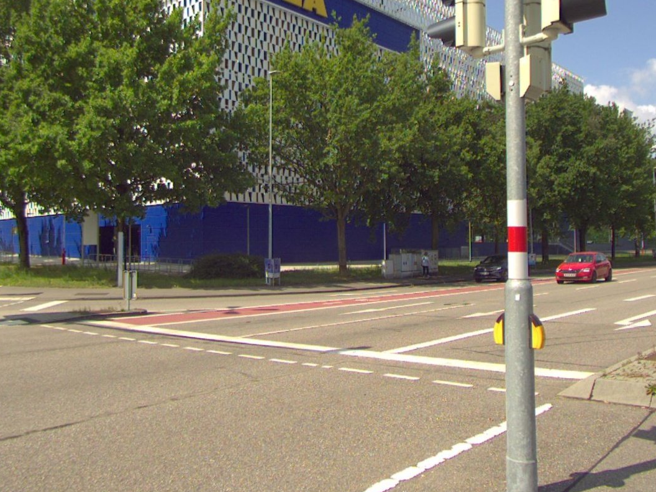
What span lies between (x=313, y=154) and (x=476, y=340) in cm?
2471

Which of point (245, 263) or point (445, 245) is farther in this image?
point (445, 245)

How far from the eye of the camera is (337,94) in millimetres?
29932

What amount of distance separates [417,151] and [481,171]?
13.4 feet

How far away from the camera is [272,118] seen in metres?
32.1

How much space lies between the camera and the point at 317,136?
3171 cm

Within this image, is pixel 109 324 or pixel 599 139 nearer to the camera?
pixel 109 324

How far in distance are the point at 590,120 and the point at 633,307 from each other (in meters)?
46.2

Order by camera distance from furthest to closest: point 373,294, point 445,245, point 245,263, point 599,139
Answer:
point 445,245, point 599,139, point 245,263, point 373,294

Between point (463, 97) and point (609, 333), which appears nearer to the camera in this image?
point (609, 333)

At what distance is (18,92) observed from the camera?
26.9 metres

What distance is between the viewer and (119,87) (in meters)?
24.3

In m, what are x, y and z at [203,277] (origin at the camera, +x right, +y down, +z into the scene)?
(-5.85, 1.44, 28.30)

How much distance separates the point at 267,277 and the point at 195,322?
666 inches

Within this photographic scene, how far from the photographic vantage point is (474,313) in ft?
48.1

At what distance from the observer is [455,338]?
34.0ft

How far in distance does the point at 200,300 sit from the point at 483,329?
1005 cm

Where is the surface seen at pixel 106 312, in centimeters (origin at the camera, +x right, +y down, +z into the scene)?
(-563, 163, 1516)

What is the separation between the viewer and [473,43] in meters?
3.85

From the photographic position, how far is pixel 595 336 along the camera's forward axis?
409 inches

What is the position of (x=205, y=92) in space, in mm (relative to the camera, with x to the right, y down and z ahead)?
(-6154, -7342, 29881)

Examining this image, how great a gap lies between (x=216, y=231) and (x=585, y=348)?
38759mm

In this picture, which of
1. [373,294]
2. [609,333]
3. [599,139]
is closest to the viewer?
[609,333]
